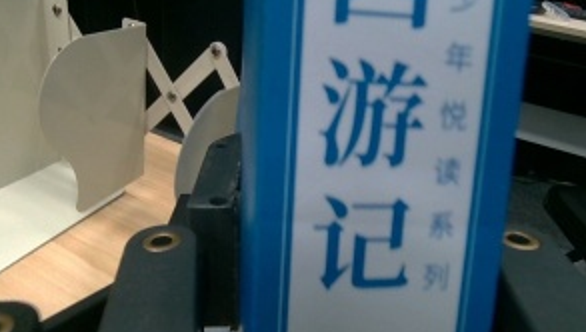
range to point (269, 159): 5.3 centimetres
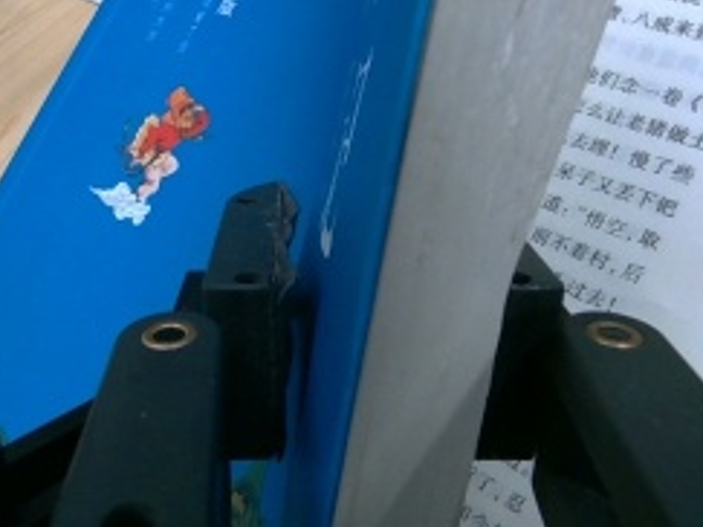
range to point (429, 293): 6.8 centimetres
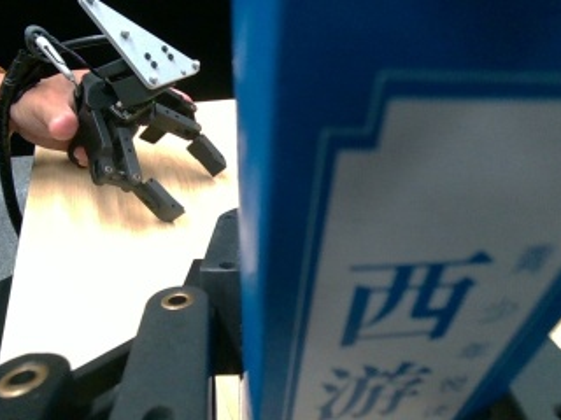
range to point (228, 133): 46.6 centimetres
